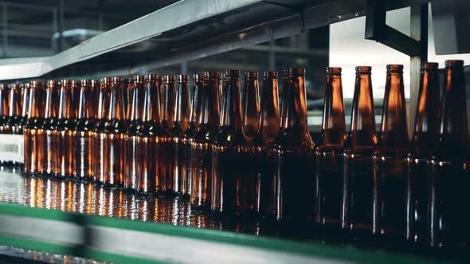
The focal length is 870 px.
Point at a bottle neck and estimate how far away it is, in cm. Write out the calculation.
Position in the image: (394, 112)
Edges: (393, 71), (395, 146)
Apparent span = √((395 − 393)² + (146 − 71)²) = 75 px
Physical span ≈ 9.7 cm
Depth = focal length × physical span ÷ apparent span = 870 × 9.7 ÷ 75 = 112.5 cm
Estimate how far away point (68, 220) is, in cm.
130.0
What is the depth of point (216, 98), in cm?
134.3
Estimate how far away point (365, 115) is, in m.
1.150
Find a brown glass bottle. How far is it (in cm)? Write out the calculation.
Position in the image: (423, 152)
Edges: (415, 241), (431, 63)
Apparent span = √((431 − 415)² + (241 − 63)²) = 179 px
Physical span ≈ 22.1 cm
Depth = focal length × physical span ÷ apparent span = 870 × 22.1 ÷ 179 = 107.4 cm
